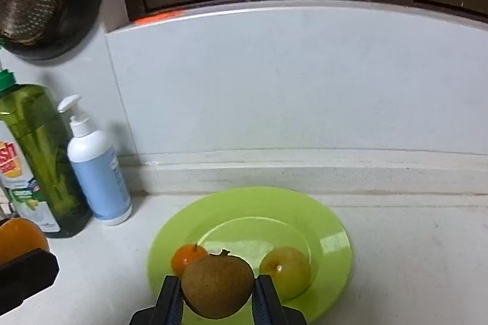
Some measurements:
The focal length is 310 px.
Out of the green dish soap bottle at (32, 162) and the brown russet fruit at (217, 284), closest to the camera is the brown russet fruit.
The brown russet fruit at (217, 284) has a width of three centimetres.
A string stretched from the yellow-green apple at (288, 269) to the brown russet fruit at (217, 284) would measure seventeen centimetres.
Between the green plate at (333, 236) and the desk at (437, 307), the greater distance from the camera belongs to the green plate.
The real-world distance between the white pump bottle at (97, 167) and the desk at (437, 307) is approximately forty-two centimetres.
